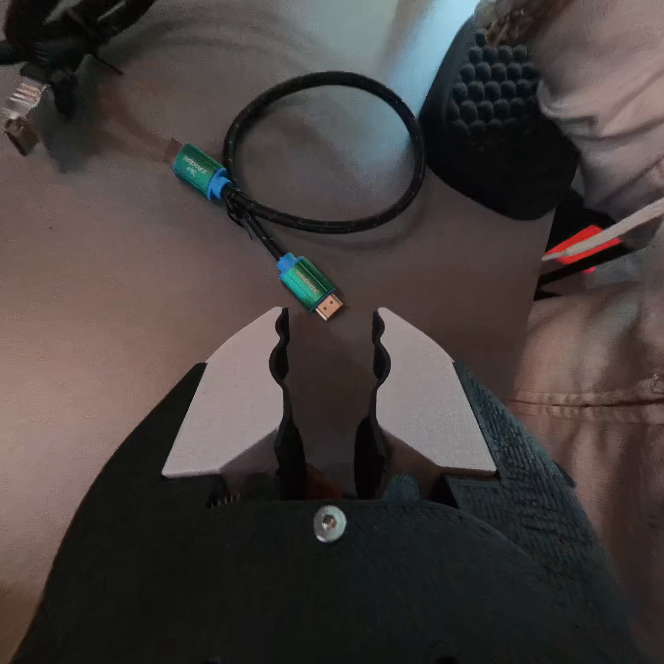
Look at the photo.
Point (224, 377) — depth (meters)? 0.09
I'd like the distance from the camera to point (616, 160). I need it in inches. 8
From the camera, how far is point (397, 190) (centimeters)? 19
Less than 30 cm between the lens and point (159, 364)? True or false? true
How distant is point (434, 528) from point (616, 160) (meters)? 0.29
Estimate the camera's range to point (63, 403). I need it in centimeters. 13
